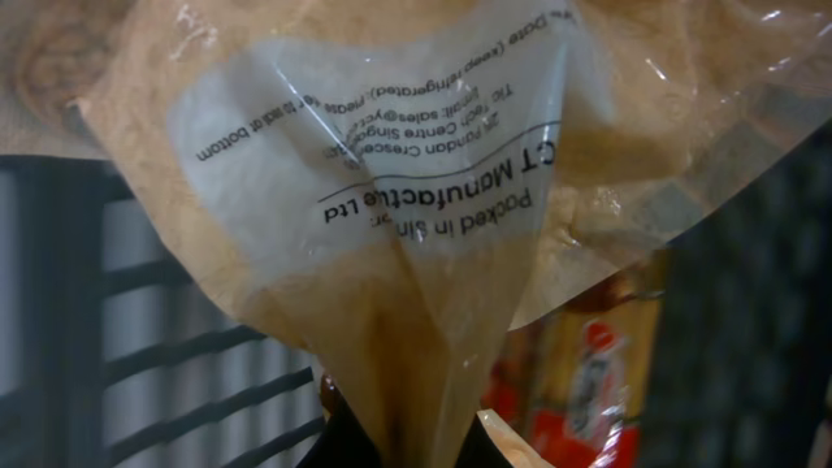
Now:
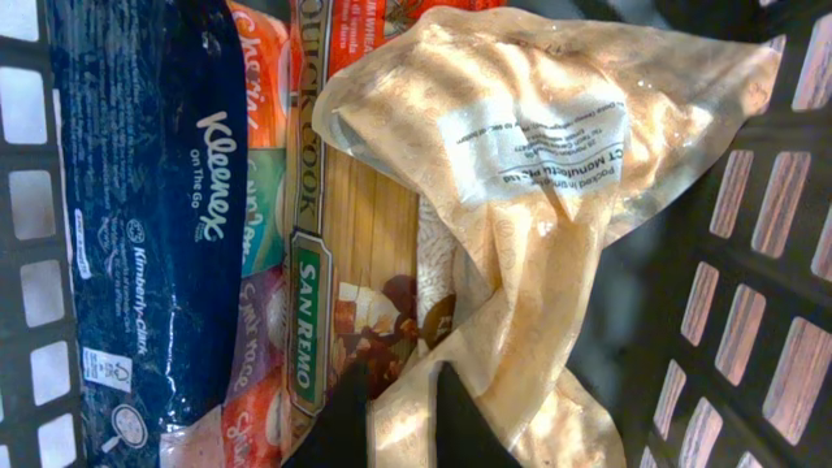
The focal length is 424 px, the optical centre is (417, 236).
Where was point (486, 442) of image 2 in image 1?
on the gripper
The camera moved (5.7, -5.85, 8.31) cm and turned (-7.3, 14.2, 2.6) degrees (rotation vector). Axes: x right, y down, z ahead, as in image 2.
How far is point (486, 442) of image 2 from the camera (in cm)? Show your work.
Same point in image 1: it moves with the camera, so can't triangulate
Depth by eye ≈ 6.1 cm
